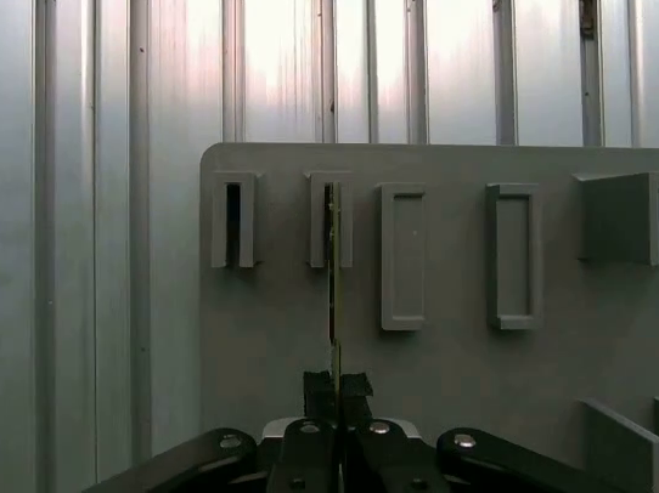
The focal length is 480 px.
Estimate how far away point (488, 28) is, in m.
0.21
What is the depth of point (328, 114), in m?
0.21
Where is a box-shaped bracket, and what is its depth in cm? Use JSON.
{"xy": [638, 214], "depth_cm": 17.2}
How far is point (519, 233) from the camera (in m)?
0.20
